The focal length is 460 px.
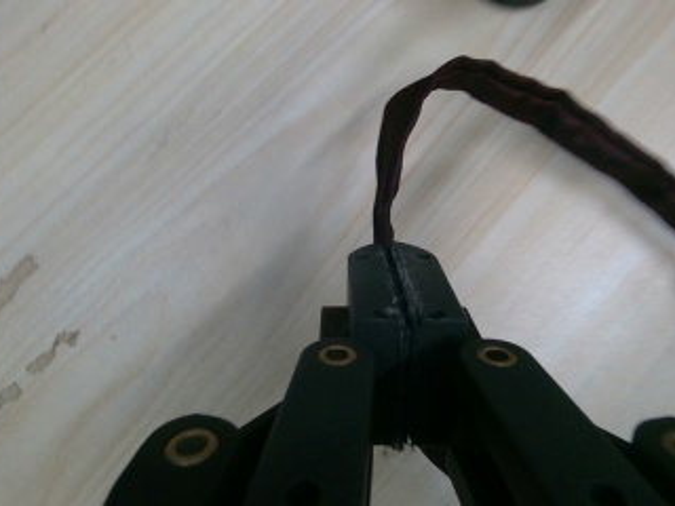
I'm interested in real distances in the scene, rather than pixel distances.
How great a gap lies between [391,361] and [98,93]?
13.4 cm

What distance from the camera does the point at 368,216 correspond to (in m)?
0.147

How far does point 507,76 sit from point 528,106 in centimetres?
1.2

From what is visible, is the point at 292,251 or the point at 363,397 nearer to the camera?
the point at 363,397

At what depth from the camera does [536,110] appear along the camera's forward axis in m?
0.146

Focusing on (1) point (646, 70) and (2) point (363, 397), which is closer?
(2) point (363, 397)

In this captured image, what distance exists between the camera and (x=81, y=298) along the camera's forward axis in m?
0.144

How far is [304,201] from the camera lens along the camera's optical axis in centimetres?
14.8

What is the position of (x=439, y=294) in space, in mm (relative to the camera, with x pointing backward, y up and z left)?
(-88, -8, -20)

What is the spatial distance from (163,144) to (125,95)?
0.021 meters

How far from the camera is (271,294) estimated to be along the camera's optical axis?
0.144 metres

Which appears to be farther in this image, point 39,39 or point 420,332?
point 39,39

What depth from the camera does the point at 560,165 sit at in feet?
0.490

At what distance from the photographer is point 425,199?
0.485 ft

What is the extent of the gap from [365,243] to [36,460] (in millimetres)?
119

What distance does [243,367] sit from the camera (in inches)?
5.57

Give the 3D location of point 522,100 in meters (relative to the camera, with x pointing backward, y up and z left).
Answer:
(-0.145, 0.049, -0.059)
